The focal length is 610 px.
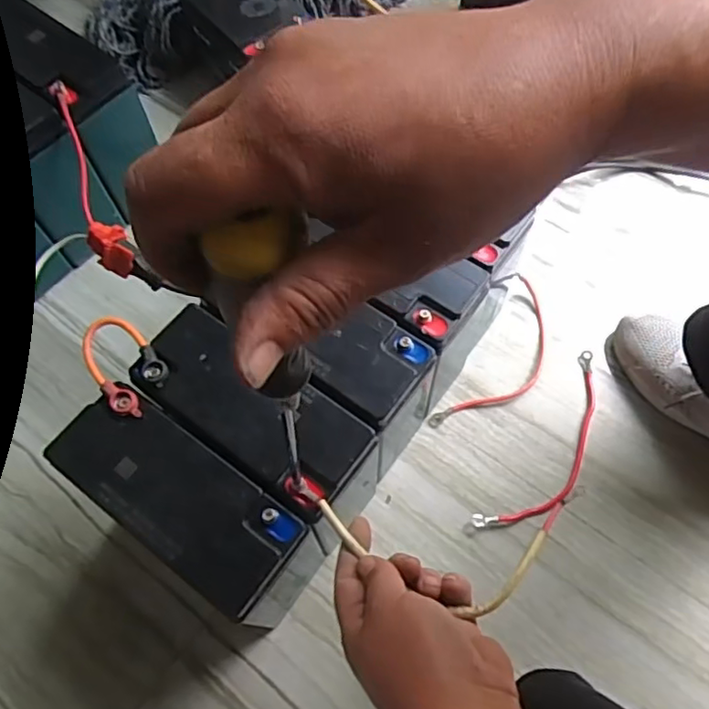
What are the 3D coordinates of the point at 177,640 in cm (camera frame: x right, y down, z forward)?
(-15.5, 25.1, 53.1)

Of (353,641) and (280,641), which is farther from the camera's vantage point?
(280,641)

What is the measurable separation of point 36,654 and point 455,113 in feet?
1.909

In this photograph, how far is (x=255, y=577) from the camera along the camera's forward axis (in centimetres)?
38.8

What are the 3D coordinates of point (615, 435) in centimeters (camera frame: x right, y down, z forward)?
(25.9, 8.0, 60.3)

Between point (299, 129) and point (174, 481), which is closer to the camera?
point (299, 129)

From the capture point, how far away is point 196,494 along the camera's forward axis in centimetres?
40.9

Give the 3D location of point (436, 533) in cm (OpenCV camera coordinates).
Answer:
(7.7, 16.8, 57.2)

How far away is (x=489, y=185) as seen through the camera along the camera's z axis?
0.535 ft

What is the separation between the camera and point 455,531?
1.874 ft

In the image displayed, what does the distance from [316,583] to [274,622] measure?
49 mm

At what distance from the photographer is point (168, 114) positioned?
830mm

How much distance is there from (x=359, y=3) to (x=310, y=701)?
0.869 metres

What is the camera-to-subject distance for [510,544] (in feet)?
1.852

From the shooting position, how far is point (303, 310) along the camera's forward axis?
173mm

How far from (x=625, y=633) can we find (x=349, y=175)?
1.750ft

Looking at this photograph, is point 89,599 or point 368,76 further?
point 89,599

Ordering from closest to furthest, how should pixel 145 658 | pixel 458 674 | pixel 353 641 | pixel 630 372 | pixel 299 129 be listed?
1. pixel 299 129
2. pixel 458 674
3. pixel 353 641
4. pixel 145 658
5. pixel 630 372

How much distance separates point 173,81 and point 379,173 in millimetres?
808

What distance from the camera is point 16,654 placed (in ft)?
1.744

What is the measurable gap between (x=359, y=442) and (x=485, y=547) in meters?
0.218

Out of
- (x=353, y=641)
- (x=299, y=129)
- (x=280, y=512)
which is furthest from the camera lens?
(x=280, y=512)

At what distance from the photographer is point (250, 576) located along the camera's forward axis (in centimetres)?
38.8
